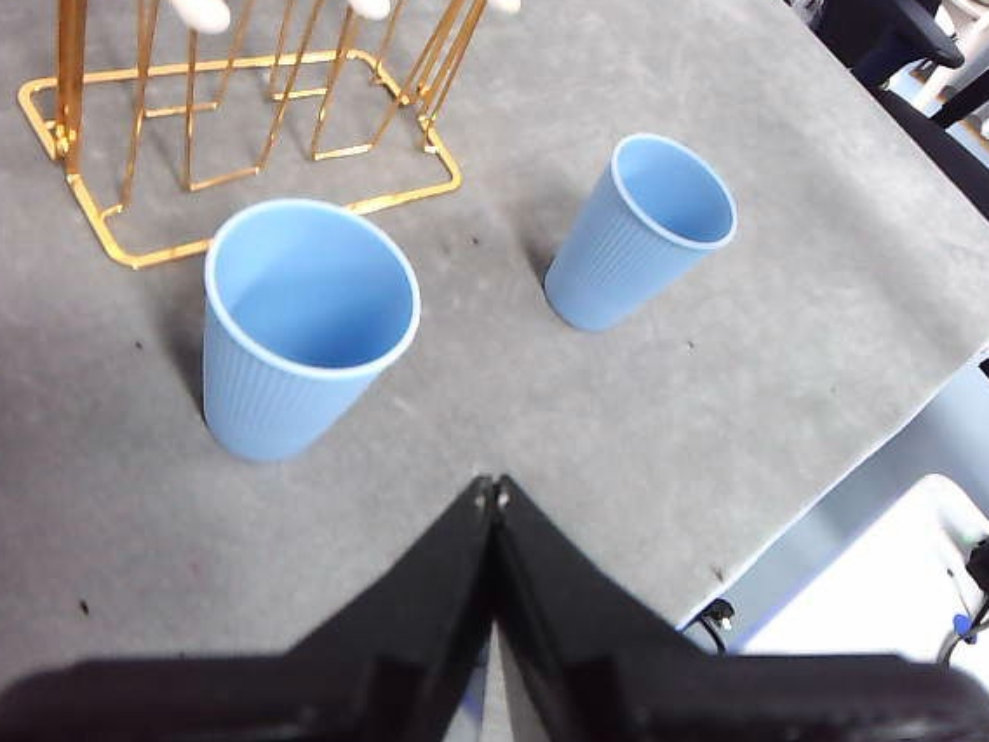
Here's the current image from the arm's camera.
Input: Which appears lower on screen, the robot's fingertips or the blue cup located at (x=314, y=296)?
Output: the robot's fingertips
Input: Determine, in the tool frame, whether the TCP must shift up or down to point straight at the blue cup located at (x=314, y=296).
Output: down
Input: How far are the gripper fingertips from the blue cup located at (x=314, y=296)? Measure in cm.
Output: 24.4
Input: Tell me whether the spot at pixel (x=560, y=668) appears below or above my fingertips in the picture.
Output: below
